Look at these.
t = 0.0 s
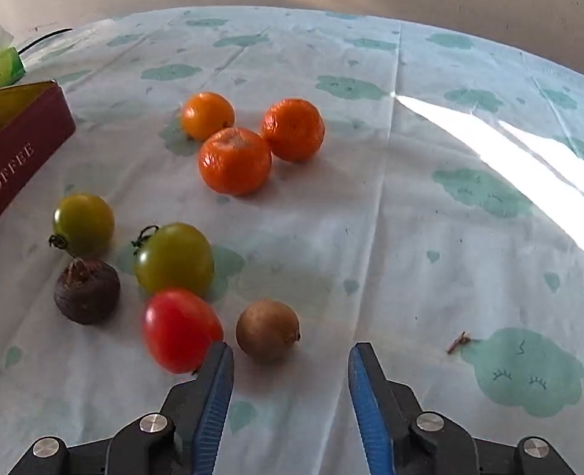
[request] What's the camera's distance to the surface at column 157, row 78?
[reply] about 13.3 inches
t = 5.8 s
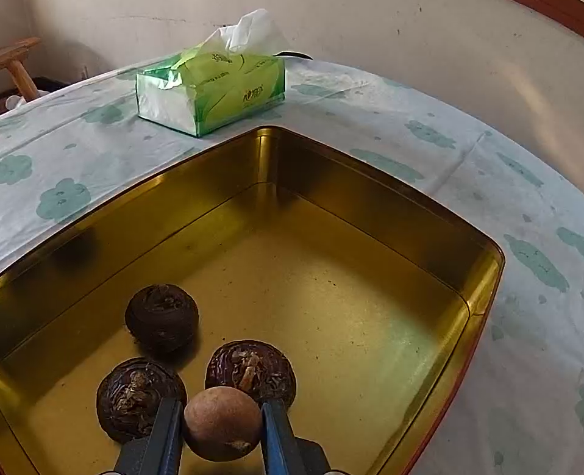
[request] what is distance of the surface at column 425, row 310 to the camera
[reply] about 8.2 inches
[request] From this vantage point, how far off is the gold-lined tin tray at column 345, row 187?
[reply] about 9.4 inches
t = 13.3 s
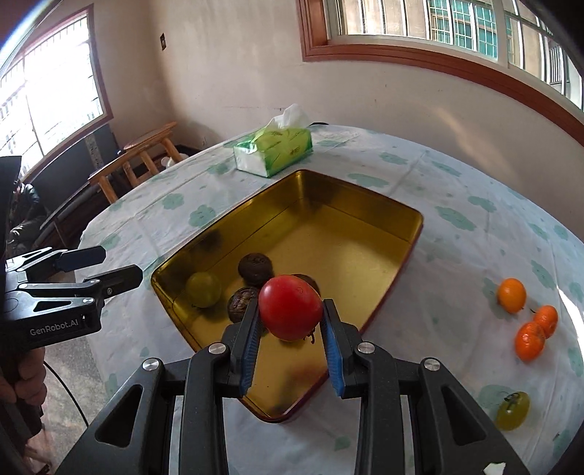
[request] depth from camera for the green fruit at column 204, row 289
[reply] about 7.8 inches
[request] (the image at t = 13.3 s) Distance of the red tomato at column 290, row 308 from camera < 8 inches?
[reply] yes
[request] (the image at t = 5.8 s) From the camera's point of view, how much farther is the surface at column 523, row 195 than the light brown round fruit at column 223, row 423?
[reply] about 10.2 inches
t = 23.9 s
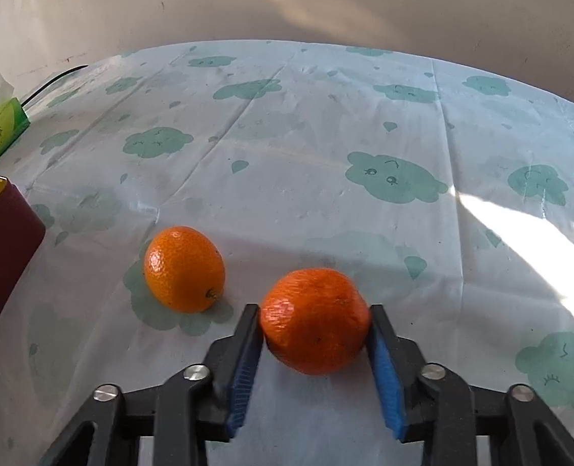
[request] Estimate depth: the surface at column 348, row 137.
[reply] about 8.4 inches
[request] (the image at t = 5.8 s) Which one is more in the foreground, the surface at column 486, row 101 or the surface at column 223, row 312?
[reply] the surface at column 223, row 312
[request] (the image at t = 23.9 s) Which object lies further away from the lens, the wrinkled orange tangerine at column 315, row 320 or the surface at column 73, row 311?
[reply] the surface at column 73, row 311
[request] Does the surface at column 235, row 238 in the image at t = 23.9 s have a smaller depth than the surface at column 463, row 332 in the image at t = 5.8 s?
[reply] yes
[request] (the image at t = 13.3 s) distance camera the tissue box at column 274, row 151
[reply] about 14.2 inches
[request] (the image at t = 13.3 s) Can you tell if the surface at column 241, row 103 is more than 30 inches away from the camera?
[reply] yes
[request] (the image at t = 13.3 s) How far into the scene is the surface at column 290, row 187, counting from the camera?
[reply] about 11.5 inches
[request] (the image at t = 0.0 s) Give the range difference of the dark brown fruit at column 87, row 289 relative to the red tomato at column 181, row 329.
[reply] about 0.8 inches
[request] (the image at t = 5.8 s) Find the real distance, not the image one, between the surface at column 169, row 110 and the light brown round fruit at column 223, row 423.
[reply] about 12.3 inches
